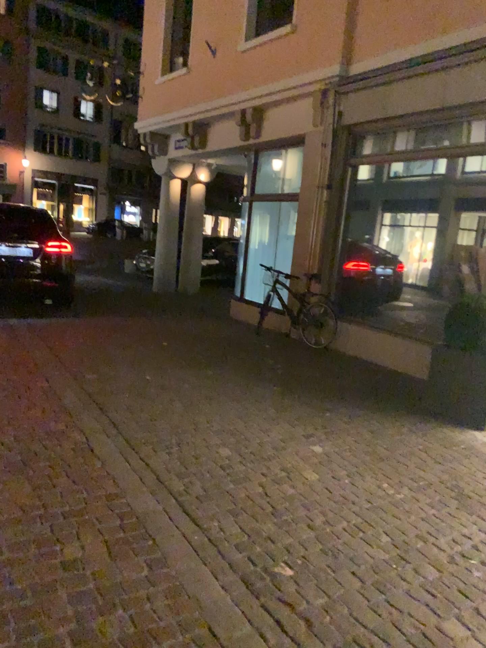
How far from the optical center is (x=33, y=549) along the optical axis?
2.33m

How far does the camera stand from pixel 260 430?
3988mm

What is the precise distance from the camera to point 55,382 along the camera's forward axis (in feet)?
15.7

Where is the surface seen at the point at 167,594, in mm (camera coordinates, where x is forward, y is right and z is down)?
(2139, -300, 1112)

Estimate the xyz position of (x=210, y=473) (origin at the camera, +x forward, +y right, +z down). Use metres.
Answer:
(3.25, -0.19, 0.95)

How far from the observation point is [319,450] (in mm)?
3684

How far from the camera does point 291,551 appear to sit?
2.50 metres

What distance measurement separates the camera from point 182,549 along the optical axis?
2.46m

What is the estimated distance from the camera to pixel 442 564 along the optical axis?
2477 mm

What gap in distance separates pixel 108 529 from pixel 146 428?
135cm

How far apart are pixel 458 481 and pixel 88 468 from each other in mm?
2283

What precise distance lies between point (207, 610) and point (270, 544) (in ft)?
1.82

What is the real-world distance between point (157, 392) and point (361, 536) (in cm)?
249

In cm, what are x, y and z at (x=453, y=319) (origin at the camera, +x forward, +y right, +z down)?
(457, 180, 2)

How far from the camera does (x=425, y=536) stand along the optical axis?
8.85ft

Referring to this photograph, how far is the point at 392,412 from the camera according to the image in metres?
4.58

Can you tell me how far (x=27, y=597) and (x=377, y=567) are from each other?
1.48m
